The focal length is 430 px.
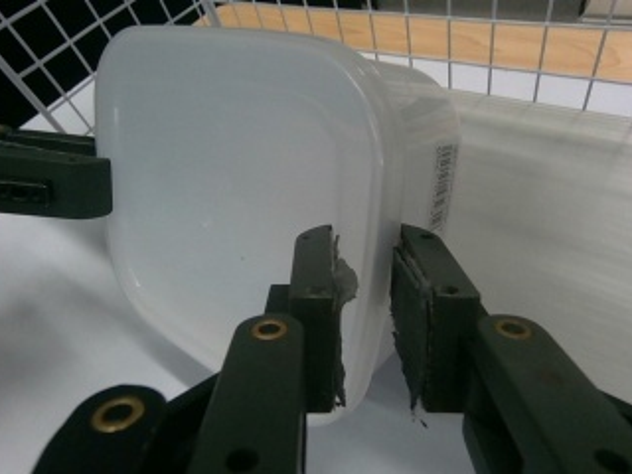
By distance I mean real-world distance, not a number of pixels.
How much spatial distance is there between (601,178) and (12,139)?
0.25m

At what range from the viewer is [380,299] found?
0.359ft

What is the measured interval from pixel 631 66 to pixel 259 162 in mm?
291

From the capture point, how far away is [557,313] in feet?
0.54

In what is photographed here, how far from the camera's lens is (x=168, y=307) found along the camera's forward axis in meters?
0.18

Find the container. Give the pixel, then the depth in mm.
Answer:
(234, 168), 140 mm

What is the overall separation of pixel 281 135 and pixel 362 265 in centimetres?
4.2

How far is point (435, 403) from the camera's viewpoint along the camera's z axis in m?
0.08

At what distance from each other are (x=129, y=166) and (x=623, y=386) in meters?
0.20

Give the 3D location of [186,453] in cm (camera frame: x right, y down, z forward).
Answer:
(-1.9, 3.1, 6.2)

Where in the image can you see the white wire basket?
[542, 38]

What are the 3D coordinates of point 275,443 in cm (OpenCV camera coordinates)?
(-0.5, 2.4, 4.9)

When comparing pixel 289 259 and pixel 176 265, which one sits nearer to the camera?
pixel 289 259

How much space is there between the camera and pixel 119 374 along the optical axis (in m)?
0.22

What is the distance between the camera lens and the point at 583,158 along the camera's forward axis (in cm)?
20.6

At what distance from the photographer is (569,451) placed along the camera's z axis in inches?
1.82

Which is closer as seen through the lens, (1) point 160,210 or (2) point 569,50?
(1) point 160,210

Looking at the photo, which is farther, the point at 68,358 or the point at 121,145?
the point at 68,358

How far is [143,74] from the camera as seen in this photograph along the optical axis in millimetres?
155
